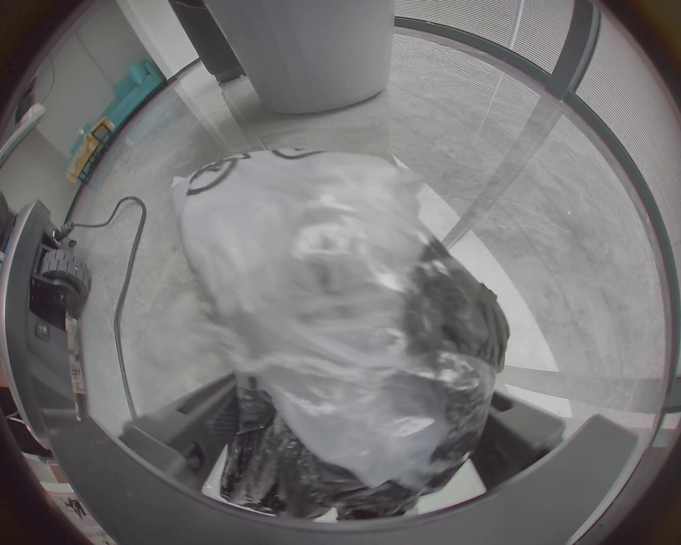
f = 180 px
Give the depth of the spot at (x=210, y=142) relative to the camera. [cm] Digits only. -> 20.1
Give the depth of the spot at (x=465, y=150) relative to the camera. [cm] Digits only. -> 13.7
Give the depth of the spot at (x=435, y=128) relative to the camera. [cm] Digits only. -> 15.0
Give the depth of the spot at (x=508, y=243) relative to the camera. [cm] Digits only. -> 10.9
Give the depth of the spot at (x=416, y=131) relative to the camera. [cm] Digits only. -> 15.1
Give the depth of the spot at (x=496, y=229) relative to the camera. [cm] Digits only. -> 11.4
